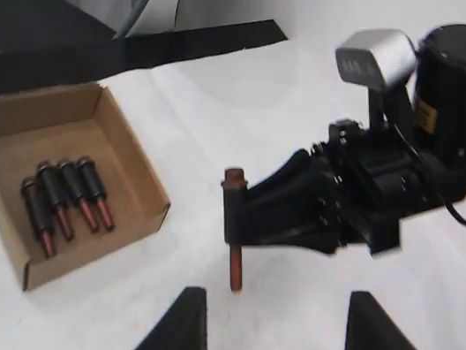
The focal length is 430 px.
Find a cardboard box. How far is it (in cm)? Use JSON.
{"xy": [55, 123], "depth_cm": 44.7}
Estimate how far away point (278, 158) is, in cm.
58.9
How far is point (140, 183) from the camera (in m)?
0.43
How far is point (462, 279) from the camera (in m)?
0.62
